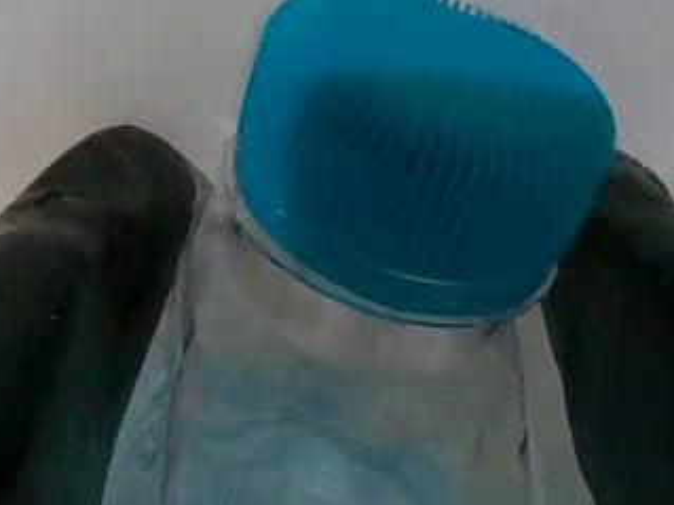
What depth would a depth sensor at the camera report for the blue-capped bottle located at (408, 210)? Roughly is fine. 0.08 m
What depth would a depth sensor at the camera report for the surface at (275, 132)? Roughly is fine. 0.08 m
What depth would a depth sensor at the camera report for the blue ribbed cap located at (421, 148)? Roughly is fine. 0.08 m
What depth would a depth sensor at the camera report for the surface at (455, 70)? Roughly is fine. 0.08 m
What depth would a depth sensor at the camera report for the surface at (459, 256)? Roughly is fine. 0.08 m
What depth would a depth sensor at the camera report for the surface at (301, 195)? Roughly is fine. 0.08 m
